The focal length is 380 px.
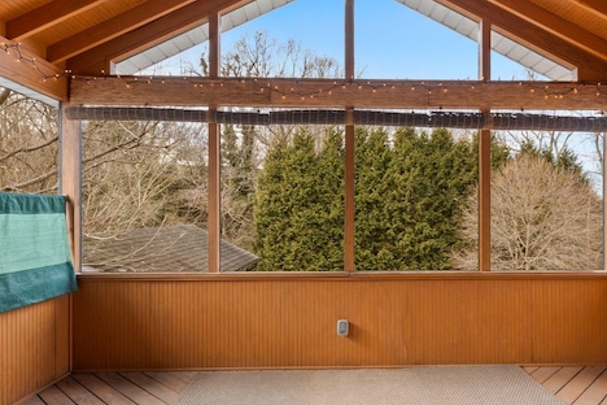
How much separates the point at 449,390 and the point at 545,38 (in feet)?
11.3

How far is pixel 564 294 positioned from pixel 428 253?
4.44 ft

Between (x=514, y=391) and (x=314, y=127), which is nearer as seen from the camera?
(x=514, y=391)

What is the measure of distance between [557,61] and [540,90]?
16.1 inches

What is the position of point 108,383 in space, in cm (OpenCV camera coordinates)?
(-166, 156, 344)

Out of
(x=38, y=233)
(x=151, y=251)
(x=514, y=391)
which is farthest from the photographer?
(x=151, y=251)

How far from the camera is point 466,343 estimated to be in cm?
347

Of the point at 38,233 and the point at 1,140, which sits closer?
the point at 38,233

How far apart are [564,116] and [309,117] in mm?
2454

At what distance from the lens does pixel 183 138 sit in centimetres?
409

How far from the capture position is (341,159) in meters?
3.82

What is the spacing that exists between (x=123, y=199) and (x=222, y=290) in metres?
1.60

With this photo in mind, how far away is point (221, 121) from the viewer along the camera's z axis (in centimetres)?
371

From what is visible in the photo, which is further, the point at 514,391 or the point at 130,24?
the point at 130,24

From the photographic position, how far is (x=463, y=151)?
3.72 meters

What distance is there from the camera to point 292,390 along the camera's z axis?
3117mm

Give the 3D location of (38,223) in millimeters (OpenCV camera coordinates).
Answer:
(-2158, 184, 3402)

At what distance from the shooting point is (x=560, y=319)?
11.2ft

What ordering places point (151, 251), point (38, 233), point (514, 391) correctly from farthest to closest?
point (151, 251)
point (38, 233)
point (514, 391)

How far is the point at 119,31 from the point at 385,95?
246 centimetres

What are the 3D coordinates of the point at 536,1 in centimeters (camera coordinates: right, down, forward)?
(216, -186, 338)

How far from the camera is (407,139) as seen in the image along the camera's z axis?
385 cm

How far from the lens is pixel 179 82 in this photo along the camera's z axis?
379cm
